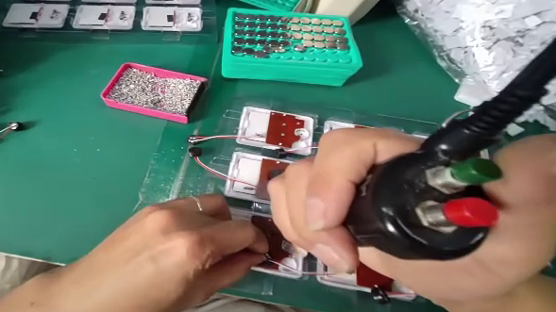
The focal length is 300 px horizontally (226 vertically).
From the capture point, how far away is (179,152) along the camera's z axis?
0.263 metres

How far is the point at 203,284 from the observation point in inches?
6.97

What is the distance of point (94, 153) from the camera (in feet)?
0.786

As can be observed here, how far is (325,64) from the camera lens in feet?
1.001

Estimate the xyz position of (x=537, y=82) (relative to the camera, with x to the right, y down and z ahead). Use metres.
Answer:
(0.064, -0.027, 0.097)

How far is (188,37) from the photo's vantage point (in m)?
0.316

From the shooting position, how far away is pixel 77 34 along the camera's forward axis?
10.71 inches

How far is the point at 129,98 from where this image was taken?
0.858 ft

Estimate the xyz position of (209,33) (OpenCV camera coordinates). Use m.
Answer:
(-0.077, -0.192, 0.325)

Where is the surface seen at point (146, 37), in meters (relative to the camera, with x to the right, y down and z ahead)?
(-0.145, -0.180, 0.299)

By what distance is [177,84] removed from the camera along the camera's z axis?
0.936 feet

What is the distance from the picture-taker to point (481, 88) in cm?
38.4
